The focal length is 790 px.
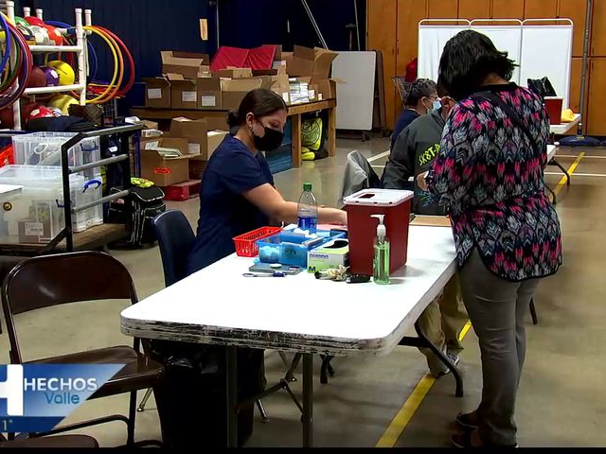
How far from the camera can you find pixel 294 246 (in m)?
2.69

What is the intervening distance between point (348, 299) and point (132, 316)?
62cm

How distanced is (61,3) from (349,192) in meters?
5.46

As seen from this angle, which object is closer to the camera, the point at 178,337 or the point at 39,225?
the point at 178,337

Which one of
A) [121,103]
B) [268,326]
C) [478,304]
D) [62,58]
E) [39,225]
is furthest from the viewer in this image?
[121,103]

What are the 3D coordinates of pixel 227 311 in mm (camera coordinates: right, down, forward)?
(-212, 240, 2244)

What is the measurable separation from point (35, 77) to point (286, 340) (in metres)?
5.02

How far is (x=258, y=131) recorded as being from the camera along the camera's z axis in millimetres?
3265

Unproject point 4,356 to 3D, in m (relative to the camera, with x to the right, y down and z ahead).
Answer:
(-1.47, 0.64, 3.97)

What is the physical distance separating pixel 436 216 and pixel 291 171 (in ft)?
20.2

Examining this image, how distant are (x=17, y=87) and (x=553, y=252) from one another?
463cm

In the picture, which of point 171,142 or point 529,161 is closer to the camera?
point 529,161

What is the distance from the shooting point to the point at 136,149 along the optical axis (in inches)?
296

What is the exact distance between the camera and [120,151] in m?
5.89

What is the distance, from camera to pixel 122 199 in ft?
19.8

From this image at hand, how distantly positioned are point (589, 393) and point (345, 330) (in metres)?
1.85

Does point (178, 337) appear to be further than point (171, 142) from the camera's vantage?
No

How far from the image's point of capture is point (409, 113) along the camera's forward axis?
480 centimetres

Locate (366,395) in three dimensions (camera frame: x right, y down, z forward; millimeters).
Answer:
(281, 742, 3461)

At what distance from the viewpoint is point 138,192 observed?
20.4 feet

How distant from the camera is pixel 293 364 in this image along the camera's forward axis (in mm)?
3358

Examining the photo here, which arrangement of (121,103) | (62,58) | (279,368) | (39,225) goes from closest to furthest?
(279,368), (39,225), (62,58), (121,103)

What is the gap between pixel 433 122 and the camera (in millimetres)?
3921
